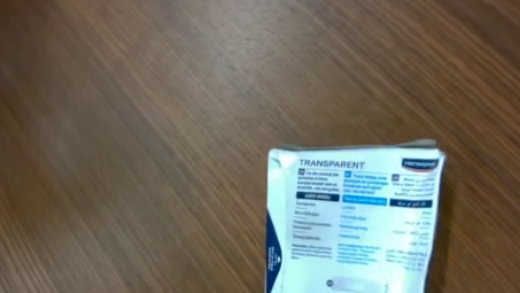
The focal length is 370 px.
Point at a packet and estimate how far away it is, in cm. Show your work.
Location: (351, 269)
Endpoints: (267, 256), (426, 277)
Size in pixels = √((426 − 267)² + (277 − 256)²) = 160 px
Physical size ≈ 7.1 cm
Distance from the camera = focal length × physical size ÷ size in pixels = 370 × 7.1 ÷ 160 = 16.4 cm
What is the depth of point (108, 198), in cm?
24.5
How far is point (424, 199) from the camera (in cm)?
16.0
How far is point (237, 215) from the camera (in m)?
0.216
